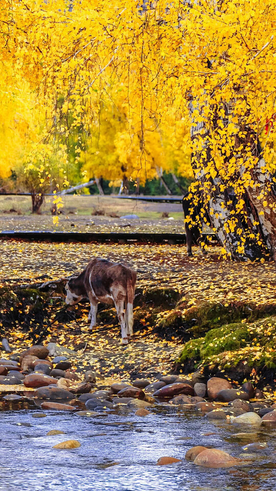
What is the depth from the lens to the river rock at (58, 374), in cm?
1943.7
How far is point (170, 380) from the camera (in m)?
18.828
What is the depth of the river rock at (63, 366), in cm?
2026.6
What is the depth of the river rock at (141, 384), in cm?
1878.1
